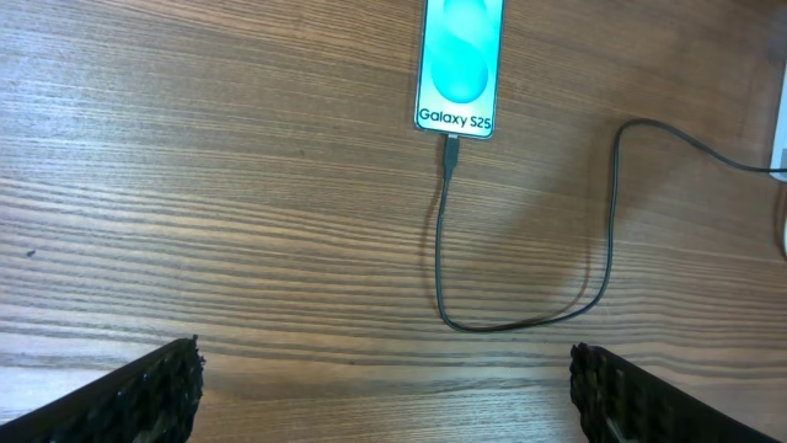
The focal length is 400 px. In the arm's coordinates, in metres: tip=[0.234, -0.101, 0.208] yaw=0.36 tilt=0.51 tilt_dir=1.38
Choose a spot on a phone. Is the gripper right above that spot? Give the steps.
Phone: pixel (462, 22)
Going straight down, the gripper lands at: (312, 257)
Offset right in the image ≈ 0.119 m
Offset up in the image ≈ 0.192 m
Image right, in the arm's axes = (cos(yaw), sin(yaw)) = (cos(0.36), sin(0.36)) = (0.936, 0.352)
Image up, in the arm's axes = (-sin(yaw), cos(yaw)) = (-0.352, 0.936)
Move = offset right · image right + offset up · image up = 0.119 · (0.936, 0.352) + 0.192 · (-0.352, 0.936) = (0.044, 0.222) m
Goal = tip + move = (0.234, -0.101) + (0.044, 0.222) = (0.278, 0.121) m
Distance to move = √(0.044² + 0.222²) = 0.226 m
Lined up (within 0.02 m)? 0.226 ≥ 0.02, so no
